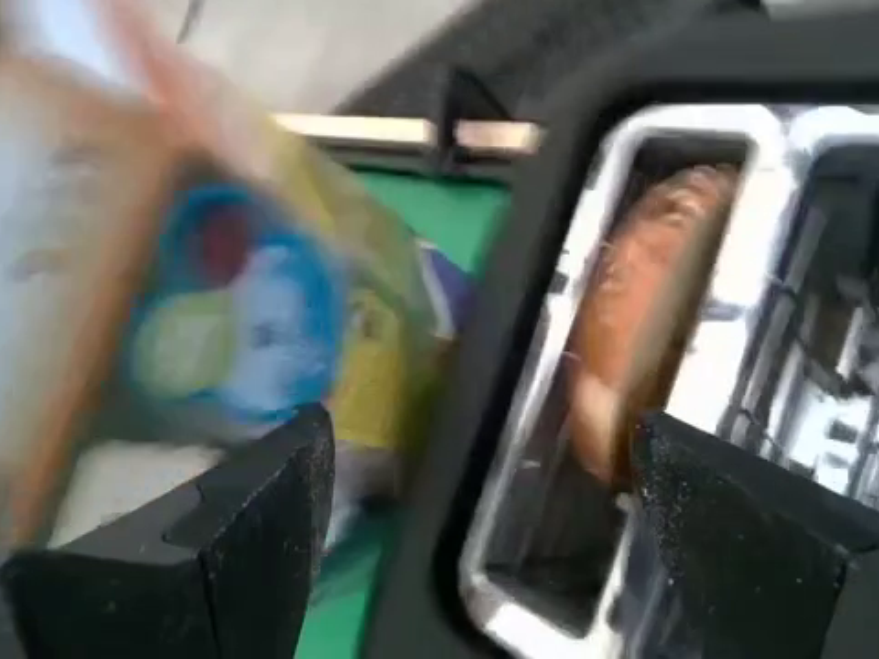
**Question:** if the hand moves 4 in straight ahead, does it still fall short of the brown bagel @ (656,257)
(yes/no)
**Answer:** No

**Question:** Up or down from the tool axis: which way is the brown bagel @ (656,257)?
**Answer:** Up

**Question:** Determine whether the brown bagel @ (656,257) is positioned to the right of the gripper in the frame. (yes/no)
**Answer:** Yes

